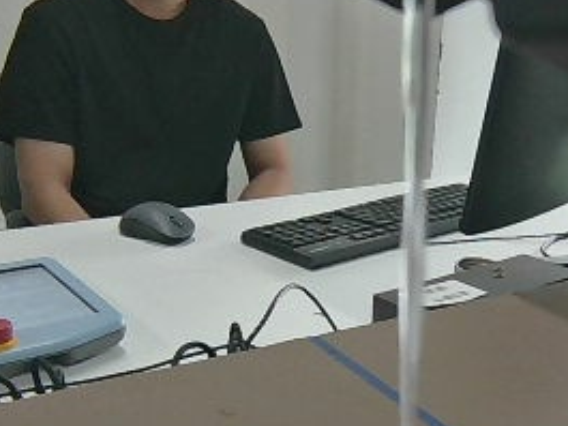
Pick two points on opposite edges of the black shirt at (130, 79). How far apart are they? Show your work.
True size ≈ 40.2 cm
Edges: (37, 3), (229, 161)
Size in pixels = √((229 − 37)² + (161 − 3)²) = 249 px
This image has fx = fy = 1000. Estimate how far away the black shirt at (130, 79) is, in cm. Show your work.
Depth = focal length × true size / size in pixels = 1000 × 40.2 / 249 = 161.4 cm
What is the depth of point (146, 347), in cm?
97.3
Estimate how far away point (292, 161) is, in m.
1.874
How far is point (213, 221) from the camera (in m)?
1.380
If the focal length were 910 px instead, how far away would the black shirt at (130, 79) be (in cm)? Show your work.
Depth = focal length × true size / size in pixels = 910 × 40.2 / 249 = 146.9 cm
